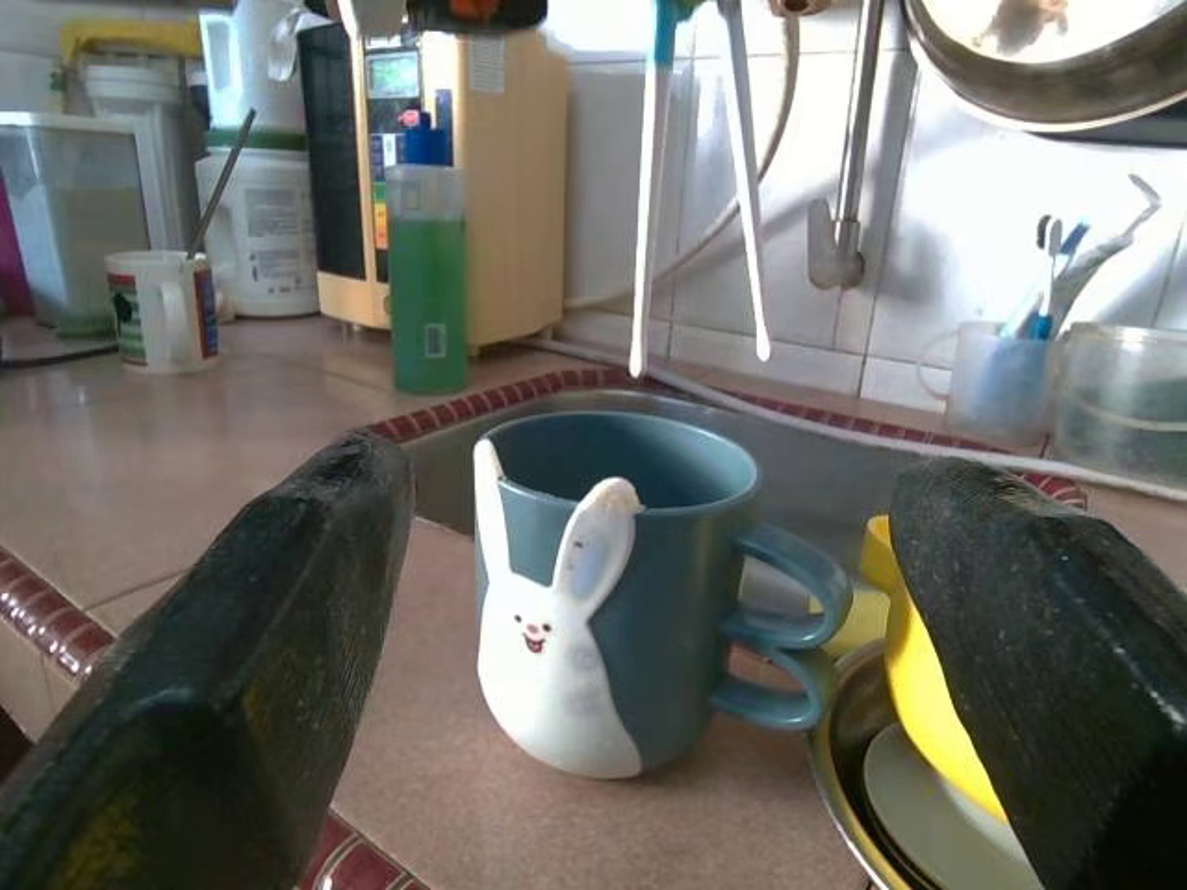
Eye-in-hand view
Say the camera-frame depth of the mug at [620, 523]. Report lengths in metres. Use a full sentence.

The camera is separated from the mug at [620, 523] by 0.178 metres.

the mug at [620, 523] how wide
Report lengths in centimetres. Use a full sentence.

For the mug at [620, 523], the width is 9.9 centimetres.

